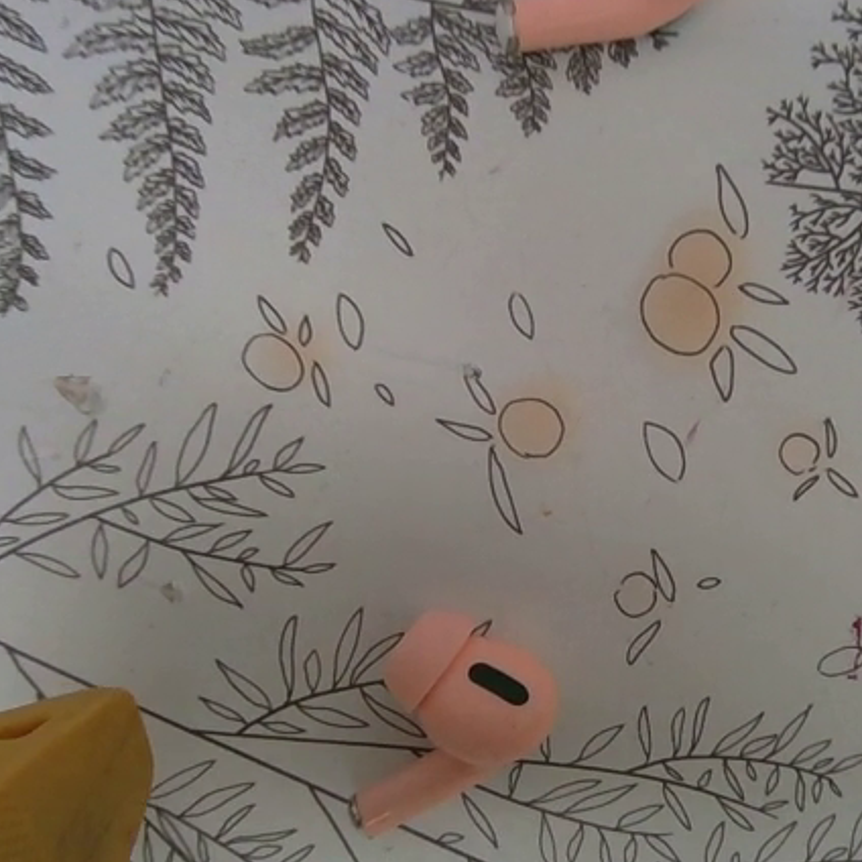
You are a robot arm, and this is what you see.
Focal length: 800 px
Q: From this vantage point, how far off is the earbud at <482, 696> (centimeters)? No need to be exact. Don't use digits.
A: ten centimetres
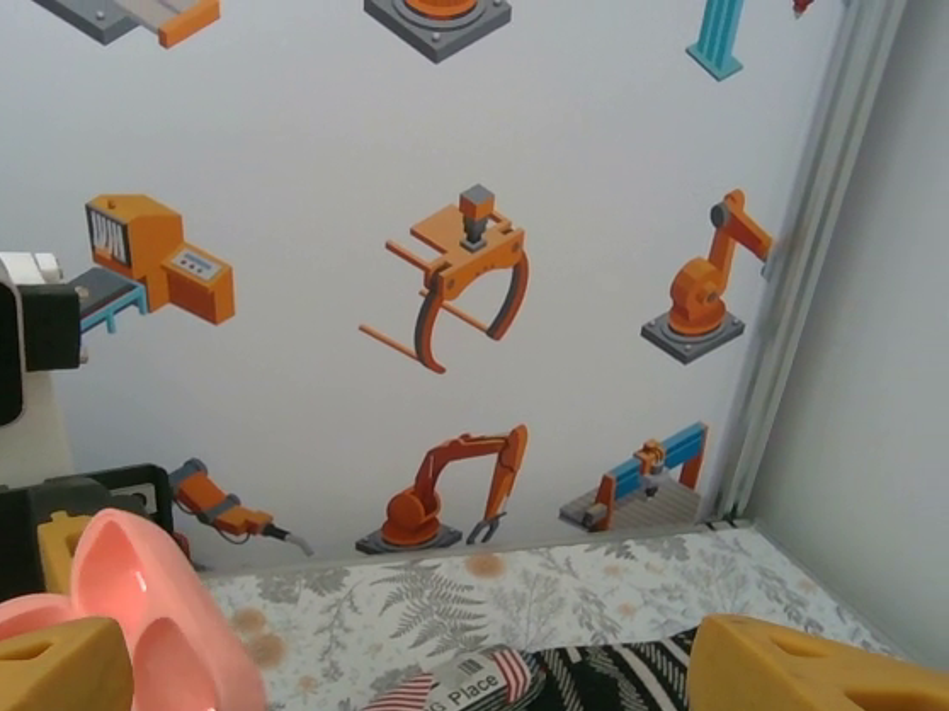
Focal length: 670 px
Q: From this vantage point, how far off is the glossy salmon-pink charging case at <198, 689> (centimeters)? No need to be exact. Don't use digits.
A: ten centimetres
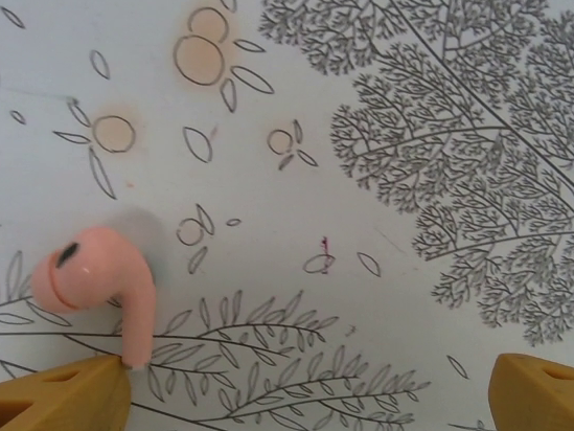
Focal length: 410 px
Q: From this vantage point, how far off is the earbud at <98, 267> (centimeters)? No need to be exact. Don't use digits.
A: eight centimetres
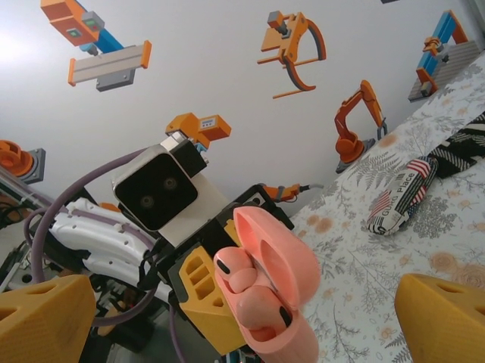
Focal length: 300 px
Q: From this vantage point, how far off is the earbud at <233, 264> (centimeters)? No need to be exact. Don't use digits.
A: thirteen centimetres
